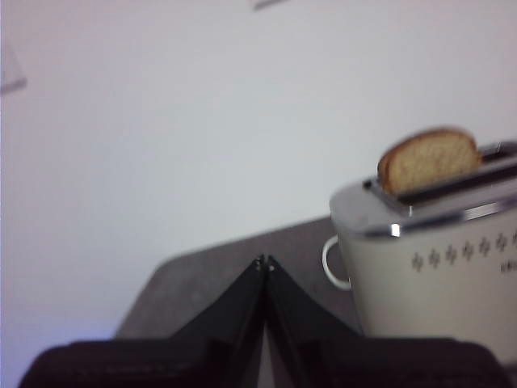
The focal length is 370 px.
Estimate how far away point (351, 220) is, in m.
0.344
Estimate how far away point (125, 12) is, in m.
0.738
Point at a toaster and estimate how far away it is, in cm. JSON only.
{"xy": [430, 250], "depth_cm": 30.2}
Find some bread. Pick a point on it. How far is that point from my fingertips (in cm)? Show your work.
Where the fingertips would meet: at (264, 268), depth ≈ 13.3 cm
Bread: at (437, 153), depth ≈ 38.3 cm
Forward = object depth − fingertip depth = 38.3 − 13.3 = 25.0 cm
Right of the fingertips ≈ 18.0 cm
Down from the fingertips ≈ -6.9 cm
Distance = √(forward² + right² + down²) = √(25.0² + 18.0² + (-6.9)²) = 31.6 cm
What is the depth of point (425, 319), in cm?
32.4
